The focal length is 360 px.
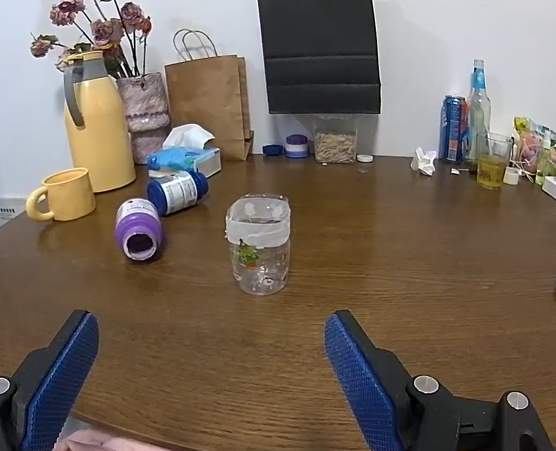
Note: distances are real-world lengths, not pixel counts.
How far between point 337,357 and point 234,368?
0.20 metres

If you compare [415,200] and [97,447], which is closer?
[97,447]

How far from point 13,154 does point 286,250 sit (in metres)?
1.26

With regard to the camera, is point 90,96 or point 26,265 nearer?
point 26,265

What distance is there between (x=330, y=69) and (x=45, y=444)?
762 millimetres

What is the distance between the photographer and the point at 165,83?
33.93 inches

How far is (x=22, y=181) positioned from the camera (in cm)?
110.4

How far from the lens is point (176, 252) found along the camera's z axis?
18.29 inches

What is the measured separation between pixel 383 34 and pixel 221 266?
69.1 cm

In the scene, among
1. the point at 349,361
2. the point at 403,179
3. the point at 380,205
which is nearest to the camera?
the point at 349,361

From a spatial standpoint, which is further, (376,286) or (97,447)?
(376,286)

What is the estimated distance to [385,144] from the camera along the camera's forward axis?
0.88 metres

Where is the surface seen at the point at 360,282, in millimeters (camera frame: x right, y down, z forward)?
(95, 65, 394)

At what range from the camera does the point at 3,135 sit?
102.3cm

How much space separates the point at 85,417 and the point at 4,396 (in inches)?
8.65

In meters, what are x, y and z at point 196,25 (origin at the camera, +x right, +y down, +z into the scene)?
(-0.192, -0.521, 0.800)

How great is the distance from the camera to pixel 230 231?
35.1 centimetres

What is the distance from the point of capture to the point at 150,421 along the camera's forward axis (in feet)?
0.75

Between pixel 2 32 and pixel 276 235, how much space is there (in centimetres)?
128.7

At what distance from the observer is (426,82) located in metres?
0.79

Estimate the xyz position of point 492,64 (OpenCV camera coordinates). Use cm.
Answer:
(57.7, -39.8, 73.0)

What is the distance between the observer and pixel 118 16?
80.0cm

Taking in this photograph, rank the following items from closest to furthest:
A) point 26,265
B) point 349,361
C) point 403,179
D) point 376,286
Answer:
point 349,361 → point 376,286 → point 26,265 → point 403,179
